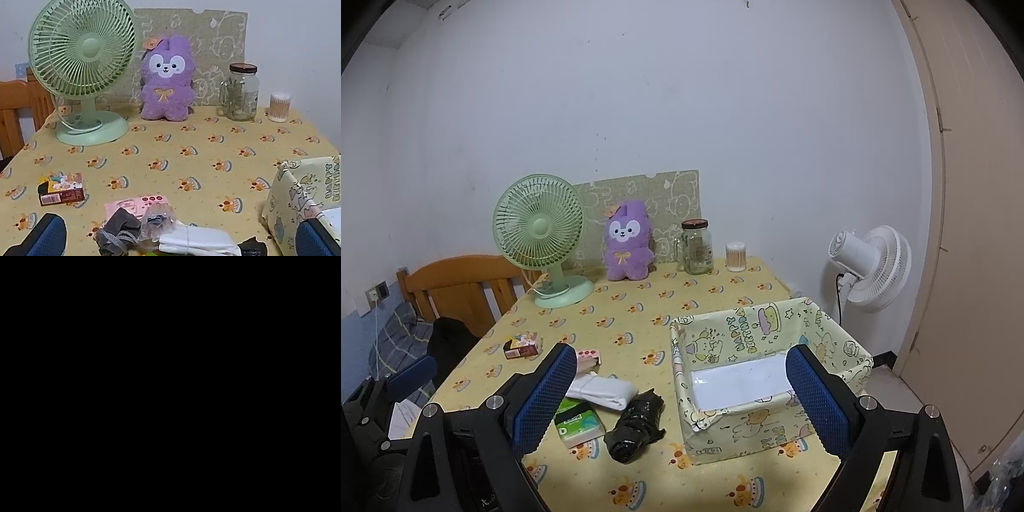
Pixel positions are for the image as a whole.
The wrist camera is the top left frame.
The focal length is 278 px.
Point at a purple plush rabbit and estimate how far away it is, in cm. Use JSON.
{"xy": [167, 80], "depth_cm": 68.3}
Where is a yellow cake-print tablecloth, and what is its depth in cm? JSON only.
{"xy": [177, 155], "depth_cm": 54.9}
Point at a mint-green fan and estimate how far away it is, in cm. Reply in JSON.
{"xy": [82, 60], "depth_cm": 46.6}
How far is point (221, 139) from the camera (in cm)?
61.6
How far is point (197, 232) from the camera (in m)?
0.298
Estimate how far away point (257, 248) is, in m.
0.287
